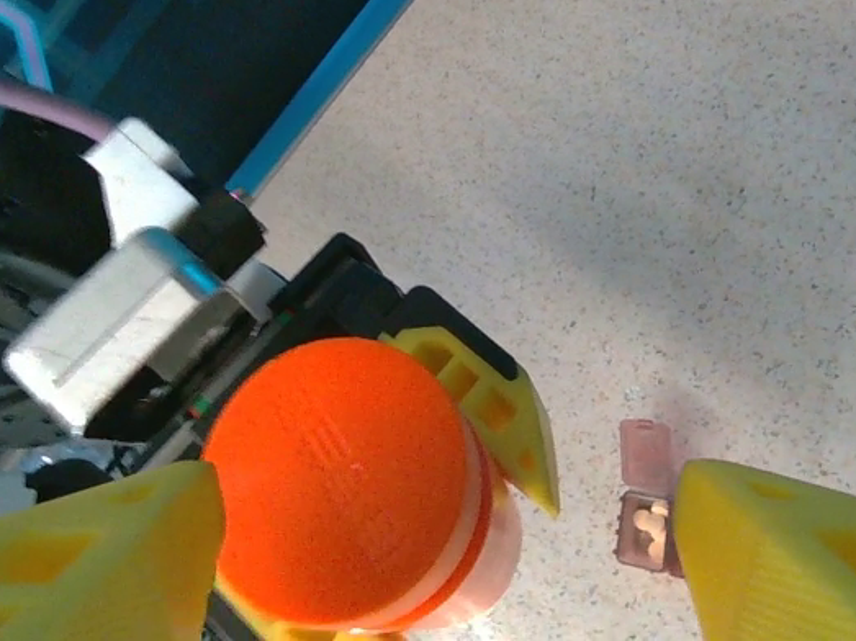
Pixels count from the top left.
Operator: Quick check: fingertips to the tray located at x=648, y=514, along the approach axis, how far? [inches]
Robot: approximately 7.3 inches
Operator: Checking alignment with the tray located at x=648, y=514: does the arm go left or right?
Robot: right
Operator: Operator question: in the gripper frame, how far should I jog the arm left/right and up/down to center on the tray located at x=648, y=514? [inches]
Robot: 4.5 inches right; 8.4 inches down
